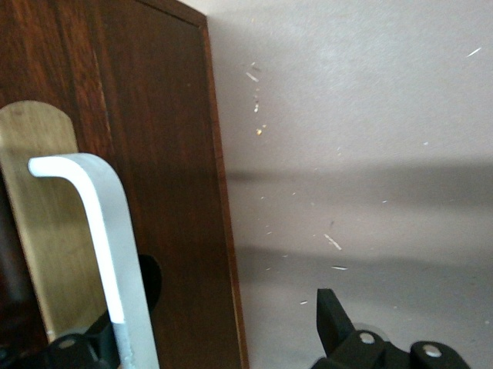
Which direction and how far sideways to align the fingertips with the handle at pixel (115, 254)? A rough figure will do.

Left 4 cm.

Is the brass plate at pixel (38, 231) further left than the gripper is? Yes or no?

Yes.

